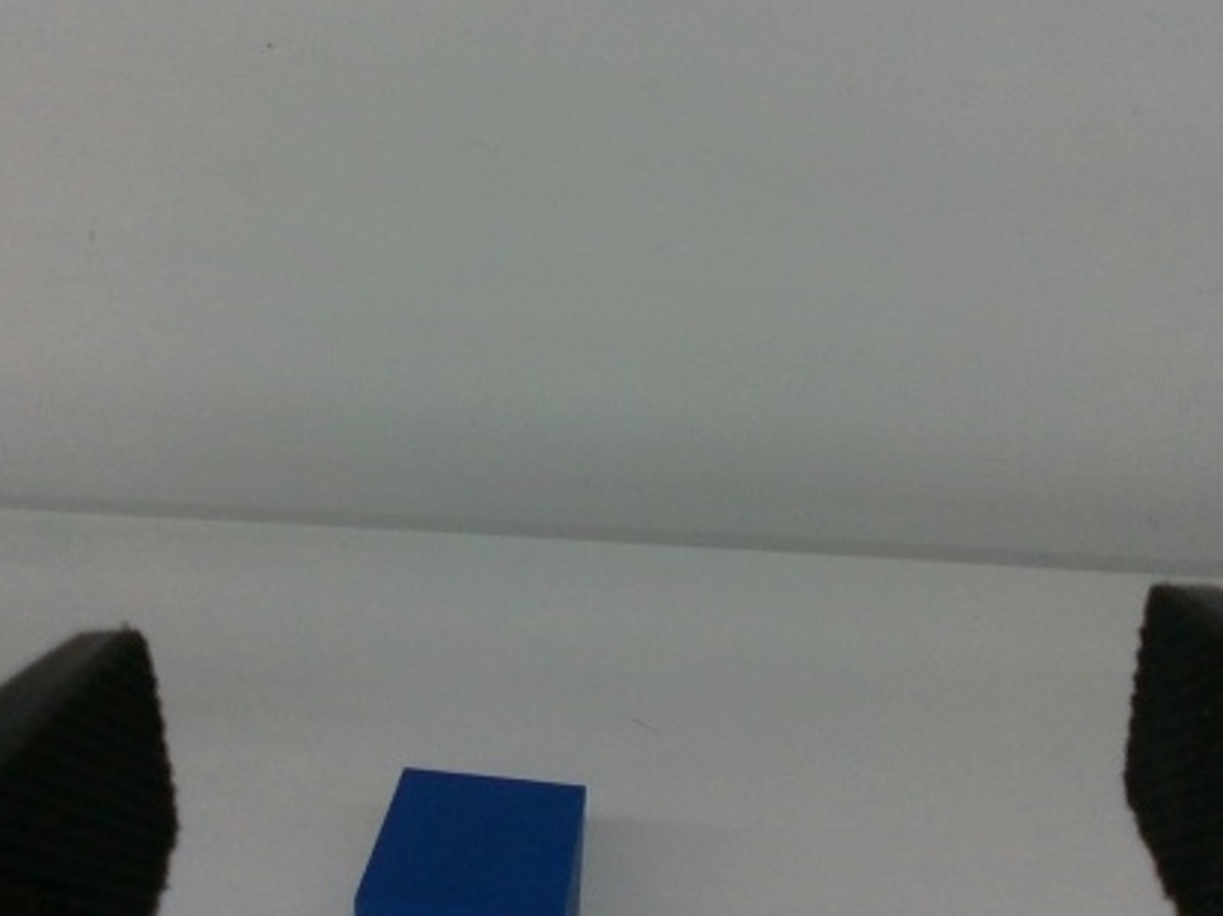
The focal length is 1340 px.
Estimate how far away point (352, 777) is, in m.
0.44
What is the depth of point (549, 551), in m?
0.60
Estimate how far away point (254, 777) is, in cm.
44.0
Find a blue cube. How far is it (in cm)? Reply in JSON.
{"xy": [480, 837], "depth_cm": 37.4}
